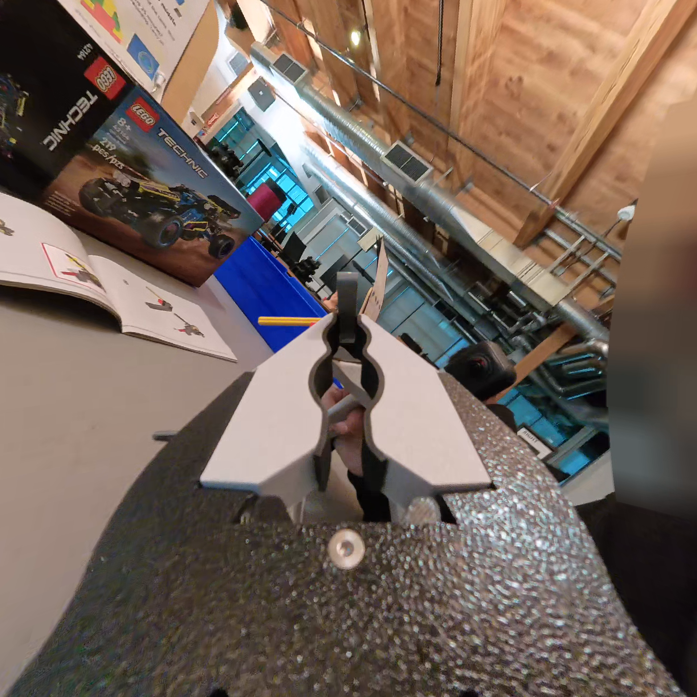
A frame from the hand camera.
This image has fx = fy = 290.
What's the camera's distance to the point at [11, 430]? 127mm
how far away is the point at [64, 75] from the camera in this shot 221mm
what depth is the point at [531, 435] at 1728mm
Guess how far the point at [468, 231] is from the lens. 3681mm
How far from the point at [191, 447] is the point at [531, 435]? 2058mm
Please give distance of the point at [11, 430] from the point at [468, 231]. 4204mm
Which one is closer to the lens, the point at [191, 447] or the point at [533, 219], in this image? the point at [191, 447]
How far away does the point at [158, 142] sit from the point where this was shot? 282mm
